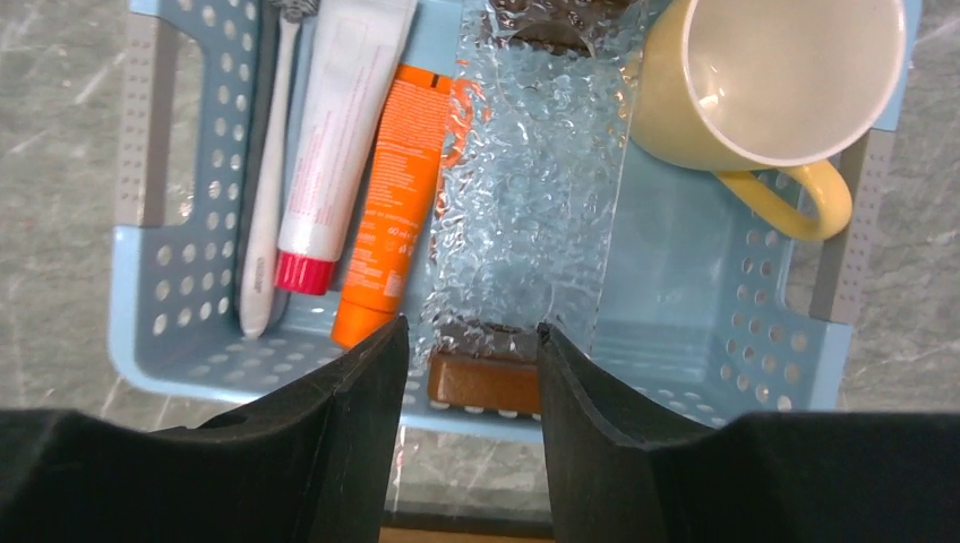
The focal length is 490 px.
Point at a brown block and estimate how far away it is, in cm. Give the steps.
Position in the image: (486, 385)
Edges: (481, 408), (493, 324)
Apparent span = √((493 − 481)² + (408 − 324)²) = 85 px
Physical span ≈ 3.5 cm
Distance from the camera = focal length × physical span ÷ apparent span = 490 × 3.5 ÷ 85 = 20.2 cm
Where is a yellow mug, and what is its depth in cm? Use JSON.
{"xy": [780, 79], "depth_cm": 21.7}
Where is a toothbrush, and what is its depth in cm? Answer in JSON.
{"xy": [266, 191], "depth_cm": 24.8}
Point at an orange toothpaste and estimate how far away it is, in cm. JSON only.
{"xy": [386, 204], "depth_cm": 24.5}
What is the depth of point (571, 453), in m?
0.083
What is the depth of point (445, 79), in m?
0.261
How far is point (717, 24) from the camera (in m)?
0.250
